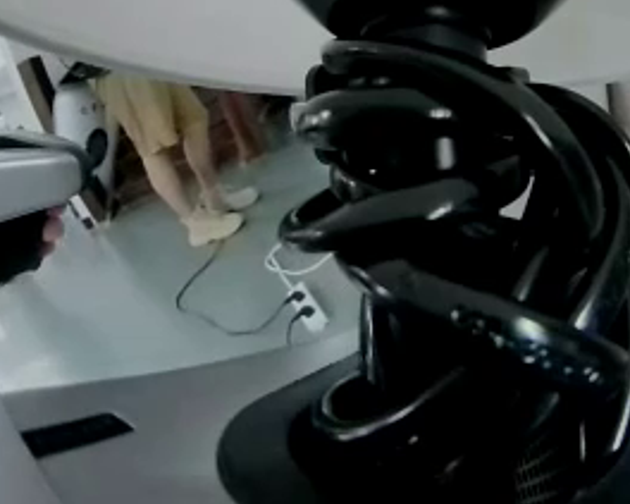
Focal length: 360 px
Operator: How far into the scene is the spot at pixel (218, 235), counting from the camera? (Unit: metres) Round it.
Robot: 1.82
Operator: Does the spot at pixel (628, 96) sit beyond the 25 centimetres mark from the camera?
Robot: Yep.
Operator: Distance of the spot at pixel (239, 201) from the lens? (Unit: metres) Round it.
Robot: 2.02
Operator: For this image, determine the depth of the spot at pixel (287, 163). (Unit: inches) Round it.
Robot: 89
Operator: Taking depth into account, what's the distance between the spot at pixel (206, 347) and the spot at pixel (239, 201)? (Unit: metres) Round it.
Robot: 0.91
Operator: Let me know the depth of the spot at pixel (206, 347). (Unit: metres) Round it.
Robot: 1.30
